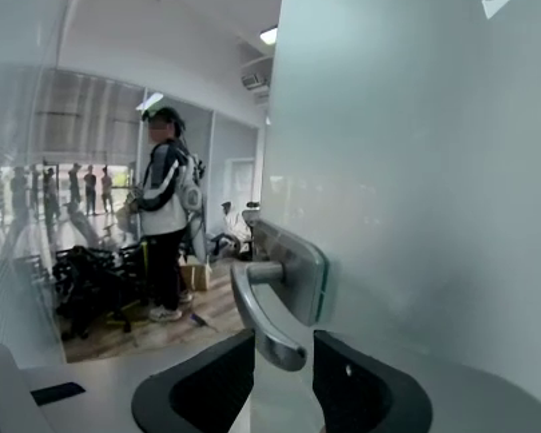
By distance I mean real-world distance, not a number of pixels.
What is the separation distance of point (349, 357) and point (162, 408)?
2.77 inches

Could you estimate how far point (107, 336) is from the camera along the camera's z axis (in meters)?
1.133

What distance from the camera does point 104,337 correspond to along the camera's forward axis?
111.5 centimetres

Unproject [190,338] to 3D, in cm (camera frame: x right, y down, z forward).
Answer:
(-63.8, 95.4, 136.3)

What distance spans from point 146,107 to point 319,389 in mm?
3238

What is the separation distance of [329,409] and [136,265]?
87.70 inches

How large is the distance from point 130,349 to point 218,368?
166.9 cm

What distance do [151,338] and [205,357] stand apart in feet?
5.628

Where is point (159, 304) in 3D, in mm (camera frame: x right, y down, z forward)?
(-1003, 773, 1582)

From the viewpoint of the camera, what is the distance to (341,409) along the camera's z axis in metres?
0.064

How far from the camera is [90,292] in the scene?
1237 millimetres

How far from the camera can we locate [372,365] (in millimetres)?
60

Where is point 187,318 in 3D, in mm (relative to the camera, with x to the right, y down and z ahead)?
(-742, 899, 1587)

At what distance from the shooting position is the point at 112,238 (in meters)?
2.231

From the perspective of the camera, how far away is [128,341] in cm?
115.8

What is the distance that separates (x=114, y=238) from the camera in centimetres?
224.7

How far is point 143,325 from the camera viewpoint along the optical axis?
1.365 meters
